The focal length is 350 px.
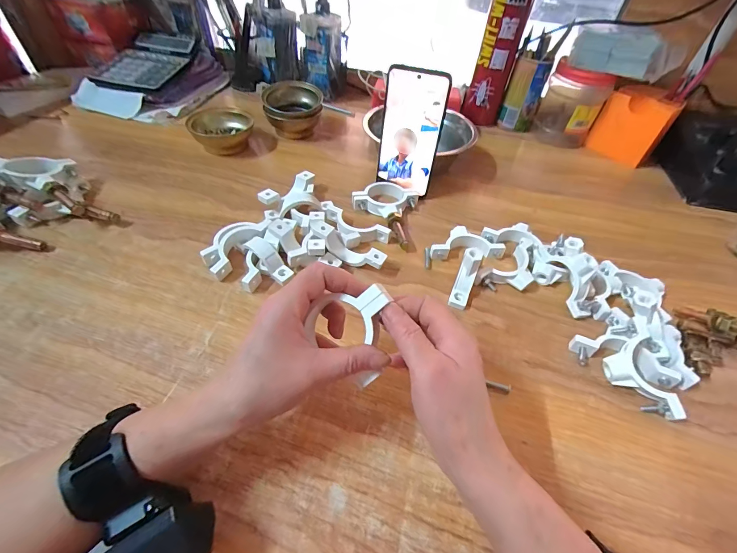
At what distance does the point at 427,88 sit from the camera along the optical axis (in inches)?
16.08

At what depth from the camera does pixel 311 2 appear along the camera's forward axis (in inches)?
25.44

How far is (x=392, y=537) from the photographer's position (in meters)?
0.236

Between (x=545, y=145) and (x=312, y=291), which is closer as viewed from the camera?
(x=312, y=291)

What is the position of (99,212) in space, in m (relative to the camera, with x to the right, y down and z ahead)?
(-0.322, -0.077, 0.418)

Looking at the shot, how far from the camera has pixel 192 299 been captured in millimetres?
359

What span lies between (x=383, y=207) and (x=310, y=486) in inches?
12.83

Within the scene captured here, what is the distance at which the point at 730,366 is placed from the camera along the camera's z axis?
34.0 centimetres

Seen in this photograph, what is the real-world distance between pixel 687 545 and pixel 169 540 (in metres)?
0.337

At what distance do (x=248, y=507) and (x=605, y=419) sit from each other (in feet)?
0.968

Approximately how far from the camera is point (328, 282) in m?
0.234

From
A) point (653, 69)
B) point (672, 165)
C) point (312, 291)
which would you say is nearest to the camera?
point (312, 291)

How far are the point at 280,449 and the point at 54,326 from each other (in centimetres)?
25.2

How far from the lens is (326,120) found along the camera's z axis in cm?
73.8

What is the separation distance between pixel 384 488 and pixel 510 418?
0.120 m

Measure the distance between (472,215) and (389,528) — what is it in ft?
1.249

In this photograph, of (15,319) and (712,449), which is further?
(15,319)

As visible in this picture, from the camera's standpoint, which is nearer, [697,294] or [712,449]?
[712,449]

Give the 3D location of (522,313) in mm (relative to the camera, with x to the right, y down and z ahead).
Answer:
(164, 39, 372)

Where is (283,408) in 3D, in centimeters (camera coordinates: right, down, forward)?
(-5.1, 8.0, 21.0)

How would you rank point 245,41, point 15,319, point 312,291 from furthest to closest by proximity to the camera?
point 245,41
point 15,319
point 312,291

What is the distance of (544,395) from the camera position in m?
0.312

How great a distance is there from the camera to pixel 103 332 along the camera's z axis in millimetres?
327
